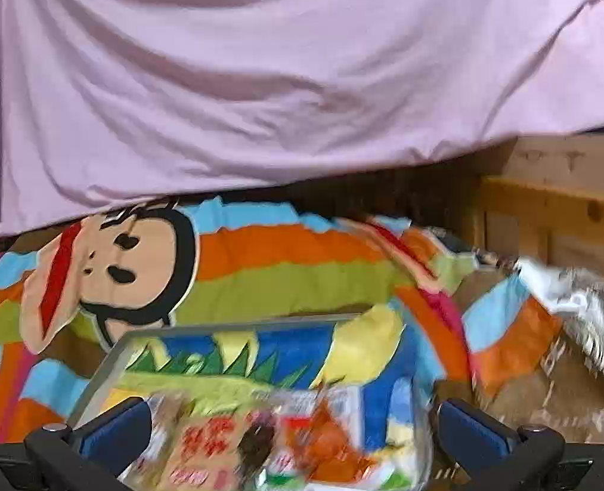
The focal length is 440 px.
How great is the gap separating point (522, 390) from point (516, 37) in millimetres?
544

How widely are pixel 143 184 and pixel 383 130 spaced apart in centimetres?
41.2

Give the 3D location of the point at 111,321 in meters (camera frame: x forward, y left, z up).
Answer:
(0.567, 0.261, -0.100)

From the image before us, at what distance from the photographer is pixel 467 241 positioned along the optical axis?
2.508 feet

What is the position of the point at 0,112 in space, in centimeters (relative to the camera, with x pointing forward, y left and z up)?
(83.5, 69.4, 33.1)

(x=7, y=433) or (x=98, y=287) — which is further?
(x=98, y=287)

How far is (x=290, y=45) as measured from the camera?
2.243 feet

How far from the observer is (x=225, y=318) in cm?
57.0

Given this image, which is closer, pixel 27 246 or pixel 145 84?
pixel 27 246

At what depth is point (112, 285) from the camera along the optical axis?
0.605 metres

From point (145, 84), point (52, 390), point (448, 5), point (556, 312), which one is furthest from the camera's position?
point (145, 84)

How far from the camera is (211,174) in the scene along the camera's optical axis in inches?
28.79

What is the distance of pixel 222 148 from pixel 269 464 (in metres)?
0.526

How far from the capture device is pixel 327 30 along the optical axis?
66.8 cm

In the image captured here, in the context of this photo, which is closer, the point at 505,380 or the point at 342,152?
the point at 505,380

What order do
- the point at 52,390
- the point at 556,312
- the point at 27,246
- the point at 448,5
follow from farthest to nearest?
1. the point at 27,246
2. the point at 448,5
3. the point at 52,390
4. the point at 556,312

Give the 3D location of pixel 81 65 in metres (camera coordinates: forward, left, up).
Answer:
(0.809, 0.459, 0.394)

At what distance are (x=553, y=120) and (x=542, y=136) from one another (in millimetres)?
67

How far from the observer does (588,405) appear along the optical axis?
0.270 meters

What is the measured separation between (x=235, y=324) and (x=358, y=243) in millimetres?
238

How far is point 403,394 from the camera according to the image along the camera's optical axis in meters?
0.391

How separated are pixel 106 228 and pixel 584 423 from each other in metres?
0.701

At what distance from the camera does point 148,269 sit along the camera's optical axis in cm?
63.0
